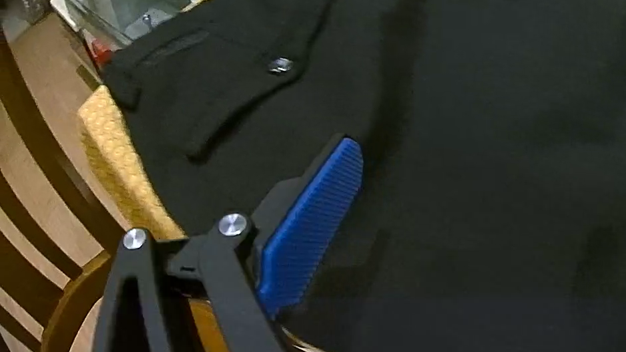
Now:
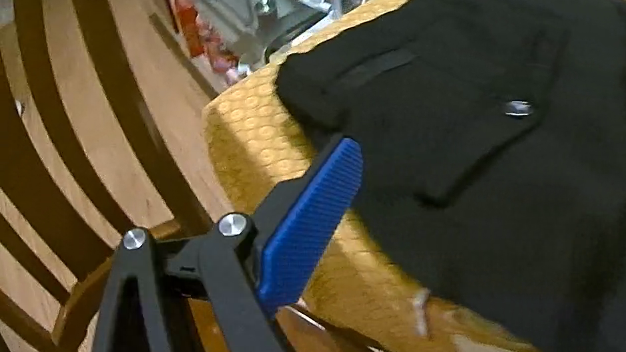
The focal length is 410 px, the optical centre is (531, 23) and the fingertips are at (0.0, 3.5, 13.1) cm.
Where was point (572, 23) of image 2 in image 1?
out of view
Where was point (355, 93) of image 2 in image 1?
[150, 73]
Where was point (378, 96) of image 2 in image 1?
[169, 72]
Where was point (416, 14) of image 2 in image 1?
out of view
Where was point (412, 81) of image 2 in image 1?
[201, 55]
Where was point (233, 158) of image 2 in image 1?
[105, 163]
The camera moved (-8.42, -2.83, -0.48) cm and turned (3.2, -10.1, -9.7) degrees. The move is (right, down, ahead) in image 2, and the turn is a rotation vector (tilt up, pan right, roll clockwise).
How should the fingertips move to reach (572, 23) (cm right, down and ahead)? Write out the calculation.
Match in image 1: out of view, so can't triangulate
Depth by eye ~ 24.3 cm
Right of the camera = (x - centre x) * depth / focal length = (572 - 531) * 24.3 / 410 = 2.4 cm
Down from the camera = (y - centre y) * depth / focal length = (23 - 23) * 24.3 / 410 = 0.0 cm
Offset = (right, down, depth) - fingertips = (2.4, 0.0, 24.3) - (0.0, 3.5, 13.1) = (2.4, -3.5, 11.2) cm
Is that point where the fingertips would close? no
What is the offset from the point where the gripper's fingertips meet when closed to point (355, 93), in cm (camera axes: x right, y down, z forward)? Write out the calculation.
Match in image 1: (150, 73)
Lens distortion: too large to triangulate
Depth by eye ~ 17.3 cm
Right of the camera ~ -8.0 cm
Down from the camera ~ 3.2 cm
Offset = (right, down, depth) - fingertips = (-8.0, 3.2, 17.3) - (0.0, 3.5, 13.1) = (-8.0, -0.3, 4.2) cm
Is that point where the fingertips would close? no
